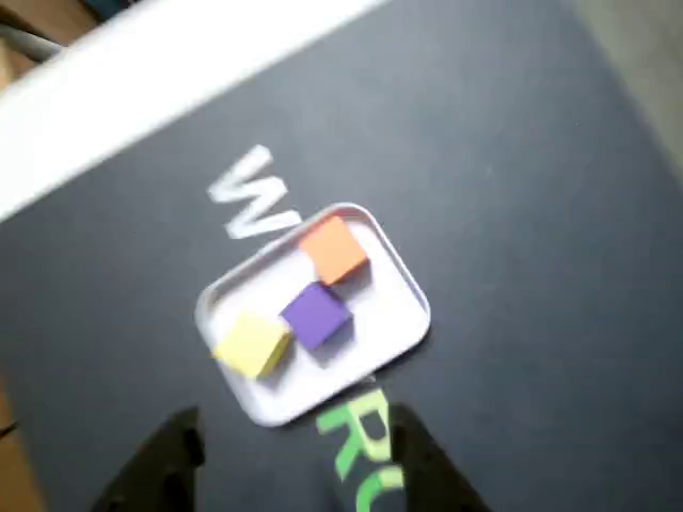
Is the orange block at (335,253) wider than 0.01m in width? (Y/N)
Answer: Y
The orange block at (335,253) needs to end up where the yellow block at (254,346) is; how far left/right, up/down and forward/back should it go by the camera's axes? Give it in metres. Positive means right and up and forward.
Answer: [-0.039, -0.045, -0.002]
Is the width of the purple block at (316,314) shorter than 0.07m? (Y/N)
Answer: Y
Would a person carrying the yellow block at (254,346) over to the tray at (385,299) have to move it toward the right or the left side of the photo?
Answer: right
